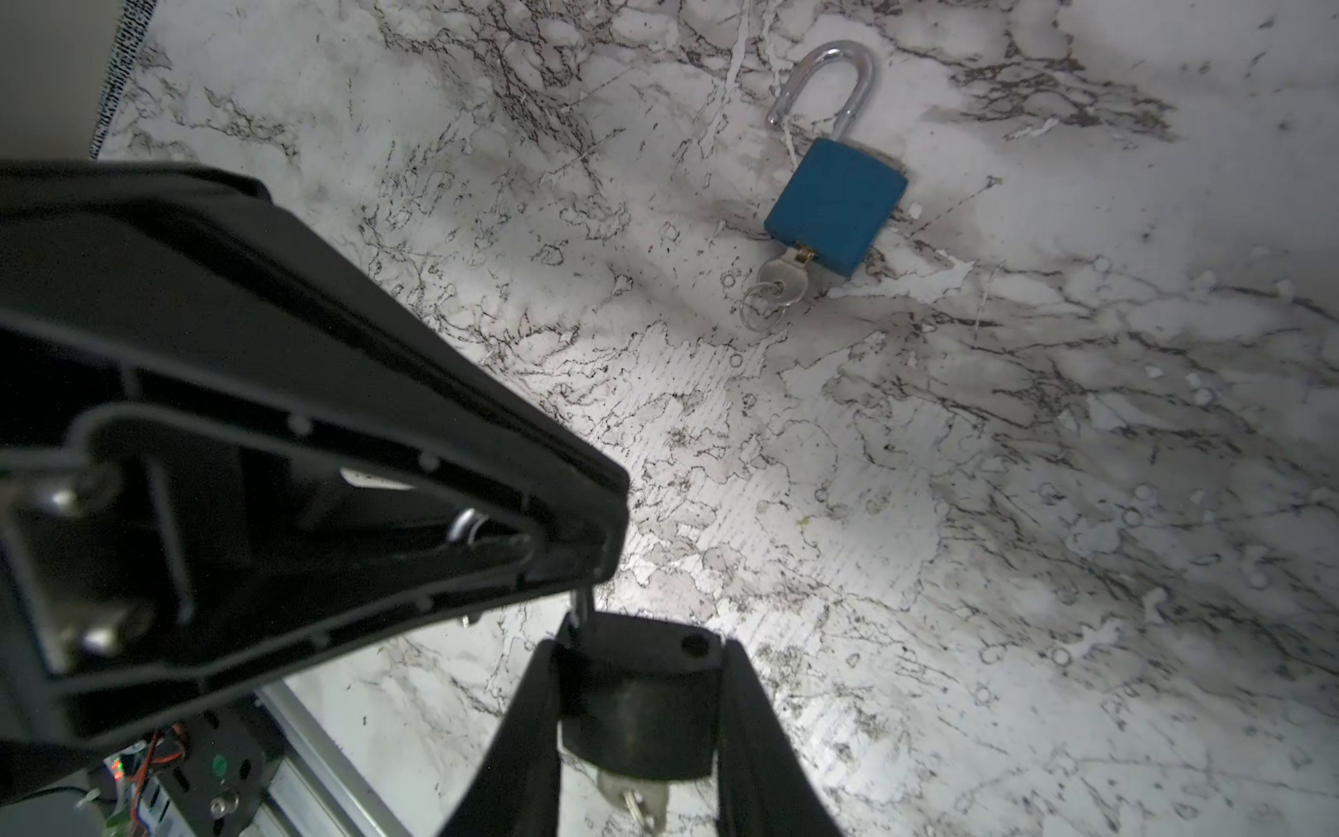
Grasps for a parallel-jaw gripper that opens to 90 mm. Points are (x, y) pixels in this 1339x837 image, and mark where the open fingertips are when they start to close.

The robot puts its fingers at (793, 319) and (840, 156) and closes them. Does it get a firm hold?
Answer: No

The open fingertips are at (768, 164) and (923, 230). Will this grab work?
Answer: Yes

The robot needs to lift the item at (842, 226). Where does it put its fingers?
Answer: [[749, 201], [891, 278]]

